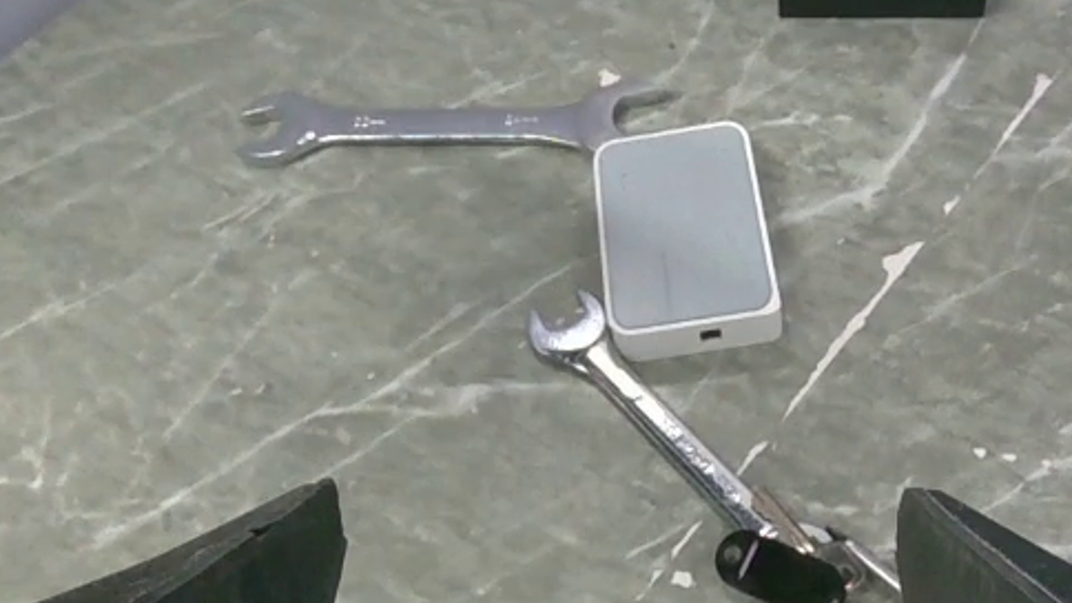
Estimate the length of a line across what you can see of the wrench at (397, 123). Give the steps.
Actual size ≈ 17.9 cm
Endpoints: (272, 129), (619, 113)
Size in pixels = √((619 − 272)² + (129 − 113)²) = 347 px
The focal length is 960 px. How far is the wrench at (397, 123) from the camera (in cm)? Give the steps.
Distance = focal length × actual size / size in pixels = 960 × 17.9 / 347 = 49.5 cm
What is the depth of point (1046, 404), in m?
0.369
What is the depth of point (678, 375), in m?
0.396
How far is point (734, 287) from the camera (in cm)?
38.7
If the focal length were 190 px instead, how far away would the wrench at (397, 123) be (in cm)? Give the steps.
Distance = focal length × actual size / size in pixels = 190 × 17.9 / 347 = 9.8 cm
